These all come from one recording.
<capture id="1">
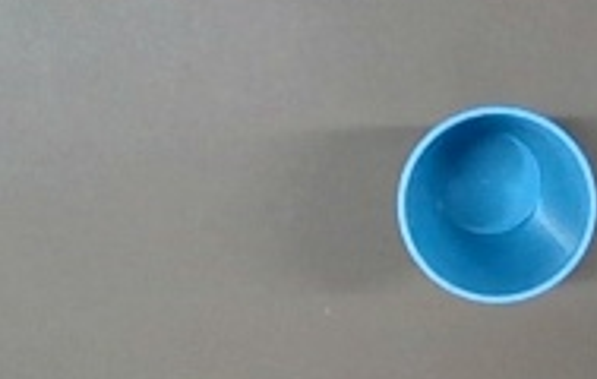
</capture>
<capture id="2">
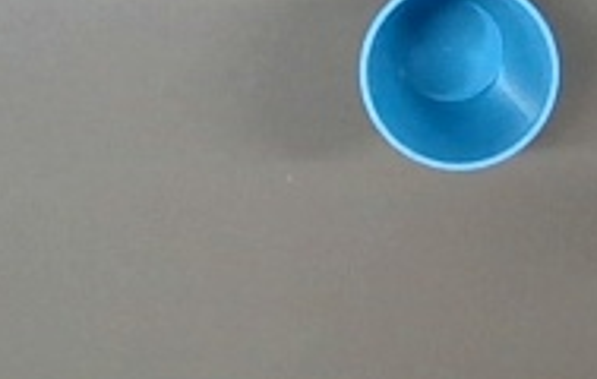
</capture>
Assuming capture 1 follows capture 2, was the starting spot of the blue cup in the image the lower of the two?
no
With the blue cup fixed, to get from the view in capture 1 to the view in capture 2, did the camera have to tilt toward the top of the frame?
no
